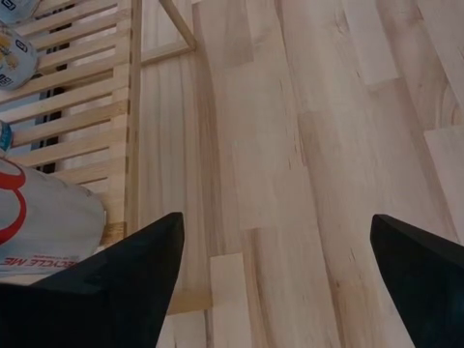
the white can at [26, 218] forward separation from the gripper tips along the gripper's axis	0.050 meters
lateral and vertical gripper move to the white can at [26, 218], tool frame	0.133 meters left, then 0.022 meters down
